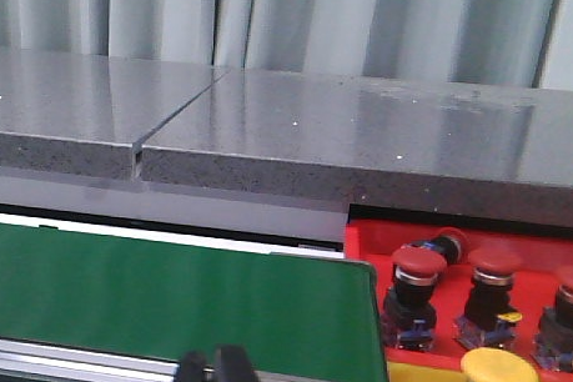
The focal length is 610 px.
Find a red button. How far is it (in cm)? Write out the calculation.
Pixel: (417, 261)
Edge pixels: (393, 262), (445, 262)
Size in pixels = 445 - 393 = 52 px
Real size ~ 3.6 cm
Distance from the camera = focal length * real size / size in pixels = 610 * 3.6 / 52 = 42.2 cm
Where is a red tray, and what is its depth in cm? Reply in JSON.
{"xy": [370, 237], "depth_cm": 62.9}
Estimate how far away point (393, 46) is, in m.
1.207
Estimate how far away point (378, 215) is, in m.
0.627
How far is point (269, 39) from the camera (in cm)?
119.8
